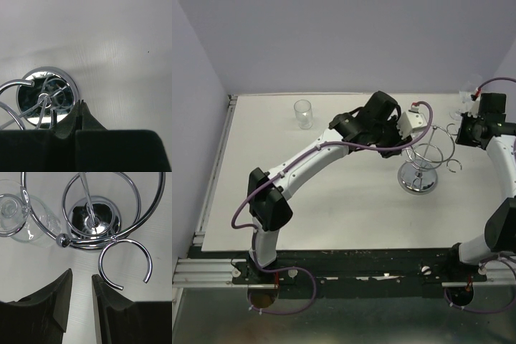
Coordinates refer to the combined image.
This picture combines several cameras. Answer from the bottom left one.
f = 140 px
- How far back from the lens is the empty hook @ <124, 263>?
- 14.4 inches from the camera.
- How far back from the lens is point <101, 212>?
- 14.1 inches from the camera.
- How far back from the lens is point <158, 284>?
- 14.0 inches from the camera.
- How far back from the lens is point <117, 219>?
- 14.0 inches from the camera.
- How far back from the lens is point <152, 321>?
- 1.4 inches from the camera.
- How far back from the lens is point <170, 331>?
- 1.4 inches from the camera.
